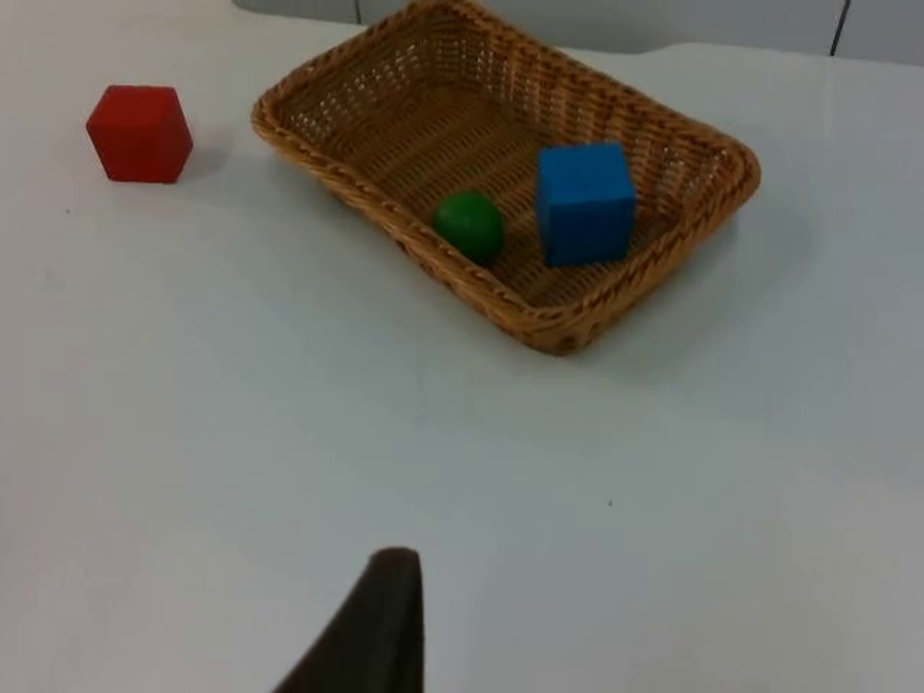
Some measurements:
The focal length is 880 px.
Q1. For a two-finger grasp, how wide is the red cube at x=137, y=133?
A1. about 6.8 cm

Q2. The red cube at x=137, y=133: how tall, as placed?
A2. about 4.8 cm

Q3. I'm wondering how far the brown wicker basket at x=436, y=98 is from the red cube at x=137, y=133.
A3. about 21.2 cm

